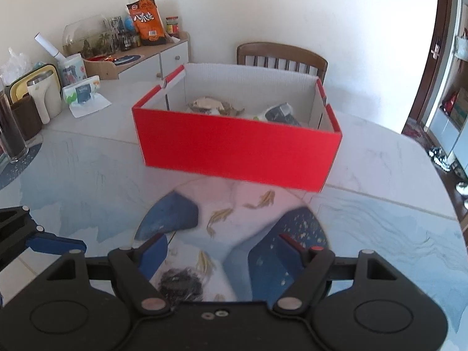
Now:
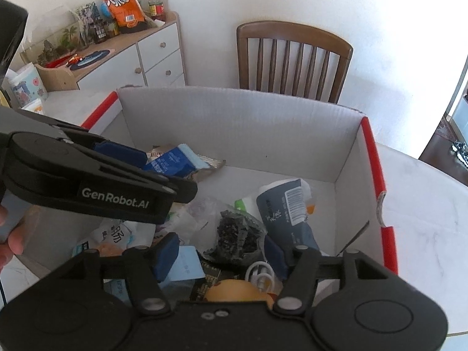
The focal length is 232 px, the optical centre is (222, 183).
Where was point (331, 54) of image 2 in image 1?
[311, 68]
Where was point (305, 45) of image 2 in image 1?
[290, 61]
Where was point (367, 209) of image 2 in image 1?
[320, 110]
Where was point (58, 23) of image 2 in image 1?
[95, 28]
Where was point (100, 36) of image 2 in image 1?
[127, 45]
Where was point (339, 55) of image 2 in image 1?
[317, 68]
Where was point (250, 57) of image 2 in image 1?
hidden
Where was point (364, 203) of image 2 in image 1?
[319, 110]
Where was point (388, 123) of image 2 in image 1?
hidden
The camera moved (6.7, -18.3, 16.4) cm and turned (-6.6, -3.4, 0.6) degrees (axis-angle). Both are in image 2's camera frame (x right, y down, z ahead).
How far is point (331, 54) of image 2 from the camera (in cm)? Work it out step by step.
In image 1: (311, 68)
Lens distortion: too large to triangulate
Depth by eye ≈ 71.1 cm
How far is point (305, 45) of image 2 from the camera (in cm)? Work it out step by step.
In image 1: (290, 61)
Lens distortion: too large to triangulate
Depth by eye ≈ 75.4 cm
